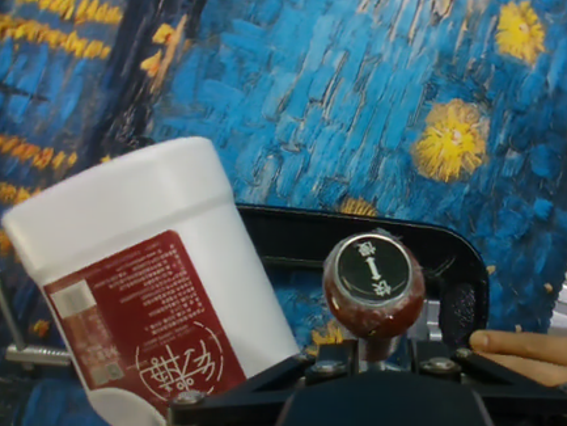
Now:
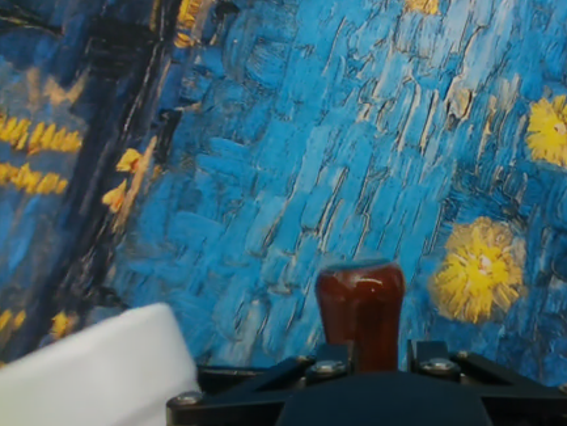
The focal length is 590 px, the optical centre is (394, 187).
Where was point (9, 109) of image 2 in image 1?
out of view
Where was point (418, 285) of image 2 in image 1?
[402, 150]
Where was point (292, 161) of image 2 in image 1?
[302, 43]
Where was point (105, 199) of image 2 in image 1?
[143, 66]
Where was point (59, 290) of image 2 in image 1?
[105, 137]
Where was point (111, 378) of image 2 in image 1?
[178, 180]
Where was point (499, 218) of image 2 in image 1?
[470, 100]
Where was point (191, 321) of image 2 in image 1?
hidden
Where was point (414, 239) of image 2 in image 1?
[400, 113]
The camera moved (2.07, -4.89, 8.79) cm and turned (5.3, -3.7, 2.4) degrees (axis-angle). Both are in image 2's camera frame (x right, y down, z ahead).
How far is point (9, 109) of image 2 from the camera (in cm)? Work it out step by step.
Same point in image 1: out of view, so can't triangulate
Depth ≈ 37.8 cm
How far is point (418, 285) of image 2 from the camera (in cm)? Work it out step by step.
Same point in image 1: (402, 150)
Lens distortion: small
With the camera's turn undone = (402, 150) rotated by (-5.3, 3.7, -2.4) degrees = (440, 204)
Disparity in y = 204 − 285 = -81 px
Pixels from centre = 204 − 187 = 17 px
Depth = (focal length × move down − pixels from centre × move ahead) / disparity = (590 × (-4.89) − 17 × 8.79) / (-81) = (-2885.1 − 149.43) / (-81) = -3034.53 / (-81) = 37.5 cm
